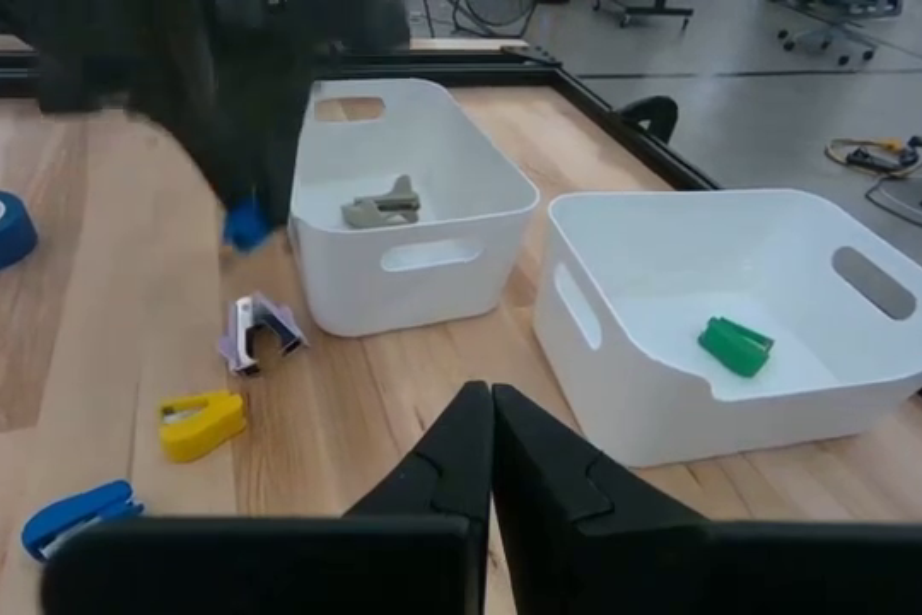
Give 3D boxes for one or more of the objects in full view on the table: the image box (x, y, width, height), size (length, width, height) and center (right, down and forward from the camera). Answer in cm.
1. yellow stapler: [159, 391, 87, 72]; [3.6, 2.7, 1.7]; [-12.3, 5.7, 26.2] cm
2. purple staple remover: [219, 292, 90, 84]; [4.5, 4.3, 1.6]; [-11.6, 1.4, 31.3] cm

